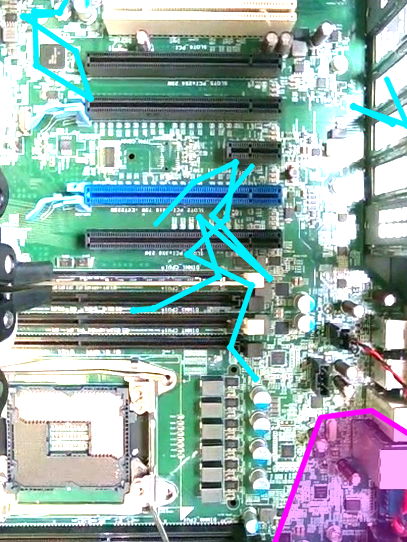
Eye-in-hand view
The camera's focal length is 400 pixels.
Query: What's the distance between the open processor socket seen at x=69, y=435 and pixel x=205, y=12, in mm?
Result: Approx. 206 millimetres.
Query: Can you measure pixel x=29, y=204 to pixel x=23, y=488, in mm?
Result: Approx. 138 millimetres.
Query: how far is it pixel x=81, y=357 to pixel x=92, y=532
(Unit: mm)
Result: Approx. 86 millimetres.
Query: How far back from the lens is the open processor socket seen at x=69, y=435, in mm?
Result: Approx. 194 millimetres.
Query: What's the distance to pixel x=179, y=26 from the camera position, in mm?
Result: Approx. 177 millimetres.
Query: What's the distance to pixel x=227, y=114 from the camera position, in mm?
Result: Approx. 185 millimetres.
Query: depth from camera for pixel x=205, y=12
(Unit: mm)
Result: Approx. 172 millimetres.
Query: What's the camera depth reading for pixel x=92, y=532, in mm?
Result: Approx. 197 millimetres.
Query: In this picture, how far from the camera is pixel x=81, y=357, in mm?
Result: Approx. 192 millimetres.
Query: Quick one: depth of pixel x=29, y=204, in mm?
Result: Approx. 187 millimetres.
